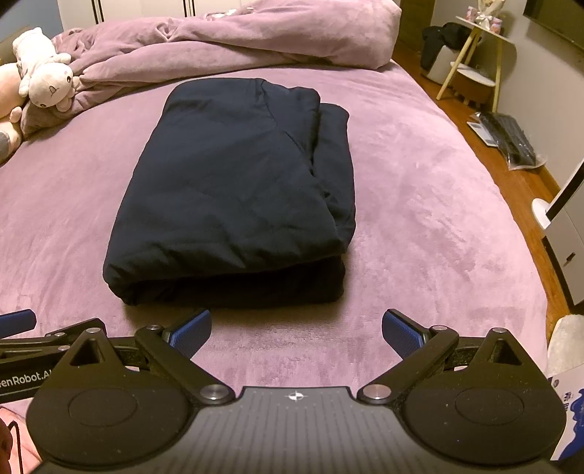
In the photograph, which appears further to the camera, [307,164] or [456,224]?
[456,224]

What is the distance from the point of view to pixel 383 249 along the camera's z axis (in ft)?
0.991

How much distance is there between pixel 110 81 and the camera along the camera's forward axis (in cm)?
60.0

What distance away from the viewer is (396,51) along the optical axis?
7.361ft

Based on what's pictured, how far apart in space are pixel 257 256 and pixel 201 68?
0.685m

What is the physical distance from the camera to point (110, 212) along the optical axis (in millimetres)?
352

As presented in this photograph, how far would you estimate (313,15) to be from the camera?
54.1 cm

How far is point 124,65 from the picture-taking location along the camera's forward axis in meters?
0.575

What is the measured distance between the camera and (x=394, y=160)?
405 mm

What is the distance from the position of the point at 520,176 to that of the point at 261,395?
5.994ft

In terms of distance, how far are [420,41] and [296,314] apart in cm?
328.6

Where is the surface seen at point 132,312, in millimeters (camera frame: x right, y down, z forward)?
(-178, 82, 259)

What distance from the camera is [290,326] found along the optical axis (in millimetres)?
253

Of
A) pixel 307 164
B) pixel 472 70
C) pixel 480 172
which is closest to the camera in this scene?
pixel 307 164

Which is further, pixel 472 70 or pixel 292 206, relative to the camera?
pixel 472 70

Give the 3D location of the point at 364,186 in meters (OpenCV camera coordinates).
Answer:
(0.100, -0.070, 0.366)

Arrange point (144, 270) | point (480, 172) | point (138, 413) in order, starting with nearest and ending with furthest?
1. point (138, 413)
2. point (144, 270)
3. point (480, 172)

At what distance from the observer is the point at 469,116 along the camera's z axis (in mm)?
1546

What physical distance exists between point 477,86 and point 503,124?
39.7 cm

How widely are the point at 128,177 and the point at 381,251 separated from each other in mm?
412

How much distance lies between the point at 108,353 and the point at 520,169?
1941 millimetres

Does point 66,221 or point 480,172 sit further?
point 480,172

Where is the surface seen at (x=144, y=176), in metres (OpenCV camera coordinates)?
(-0.157, -0.066, 0.257)
